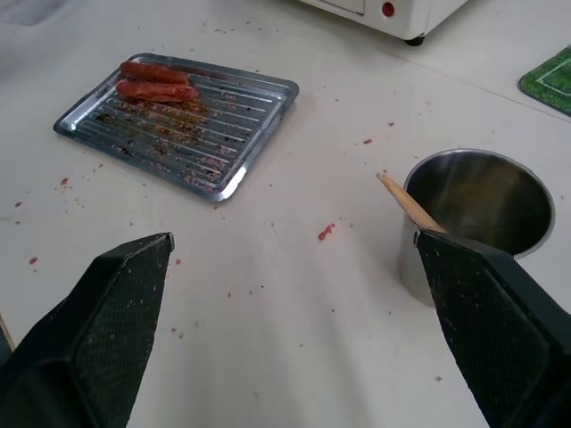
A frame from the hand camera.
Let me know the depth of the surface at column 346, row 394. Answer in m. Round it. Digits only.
0.20

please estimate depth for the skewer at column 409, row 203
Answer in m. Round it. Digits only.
0.15

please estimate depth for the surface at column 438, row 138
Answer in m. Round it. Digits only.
0.29

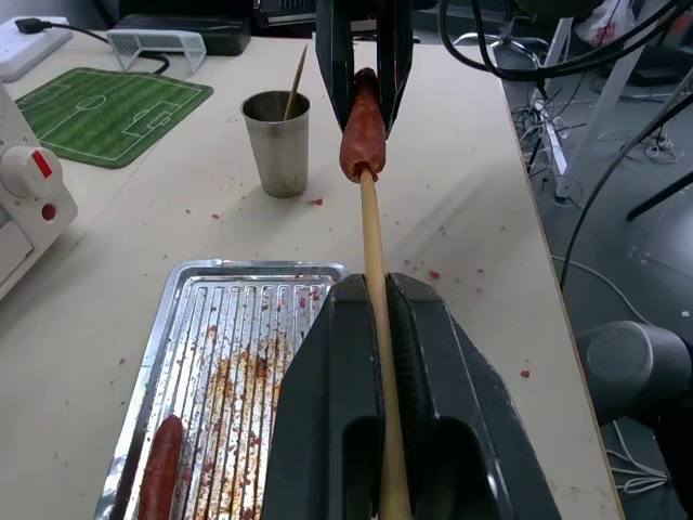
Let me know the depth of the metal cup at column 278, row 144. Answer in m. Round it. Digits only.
0.36

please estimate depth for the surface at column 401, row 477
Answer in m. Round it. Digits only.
0.07

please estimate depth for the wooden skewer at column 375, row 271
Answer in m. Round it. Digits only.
0.09

